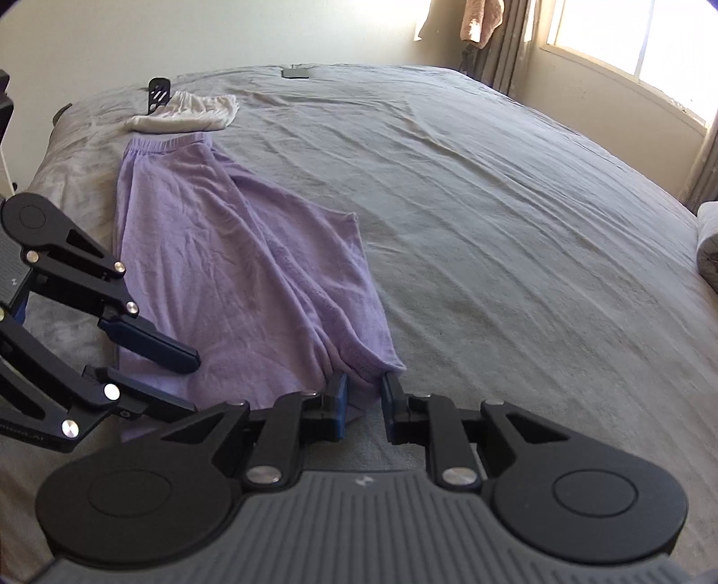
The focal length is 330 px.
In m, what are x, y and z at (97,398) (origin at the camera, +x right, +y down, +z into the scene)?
(-0.106, 0.040, 0.097)

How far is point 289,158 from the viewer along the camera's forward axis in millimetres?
371

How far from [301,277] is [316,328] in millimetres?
46

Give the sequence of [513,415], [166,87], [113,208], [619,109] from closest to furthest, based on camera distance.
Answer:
[513,415] < [113,208] < [166,87] < [619,109]

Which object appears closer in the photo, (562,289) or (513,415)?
(513,415)

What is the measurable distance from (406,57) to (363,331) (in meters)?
2.491

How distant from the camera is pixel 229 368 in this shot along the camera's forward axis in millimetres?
165

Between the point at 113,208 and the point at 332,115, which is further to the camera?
the point at 332,115

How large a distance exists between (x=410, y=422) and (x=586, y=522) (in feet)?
0.192

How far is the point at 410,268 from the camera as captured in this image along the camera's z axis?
0.820 feet

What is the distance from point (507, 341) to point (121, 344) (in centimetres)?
23.4

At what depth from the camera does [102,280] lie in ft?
0.432

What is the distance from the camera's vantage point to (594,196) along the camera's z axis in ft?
1.591

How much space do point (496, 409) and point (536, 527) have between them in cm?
4.4

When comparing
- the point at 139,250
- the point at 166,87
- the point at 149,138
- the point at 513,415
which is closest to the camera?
the point at 513,415

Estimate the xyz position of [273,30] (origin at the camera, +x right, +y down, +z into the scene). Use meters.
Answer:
(-0.477, -1.447, 1.324)

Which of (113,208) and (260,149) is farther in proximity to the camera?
(260,149)

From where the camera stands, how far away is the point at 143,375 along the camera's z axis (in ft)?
0.493

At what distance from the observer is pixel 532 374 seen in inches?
7.58

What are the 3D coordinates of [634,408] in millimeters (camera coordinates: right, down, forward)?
(204, 83, 178)

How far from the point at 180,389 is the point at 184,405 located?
0.019 m

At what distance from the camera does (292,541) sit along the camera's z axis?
0.041 m

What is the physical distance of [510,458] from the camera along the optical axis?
6.1cm
